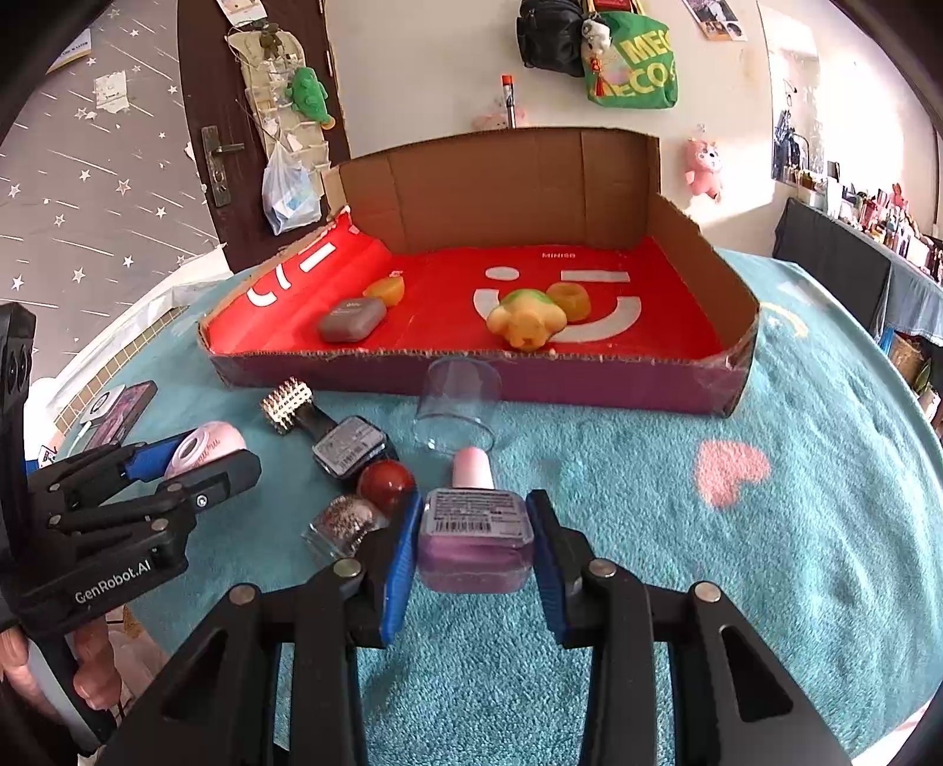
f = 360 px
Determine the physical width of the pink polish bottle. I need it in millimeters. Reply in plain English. Roughly 32 millimeters.
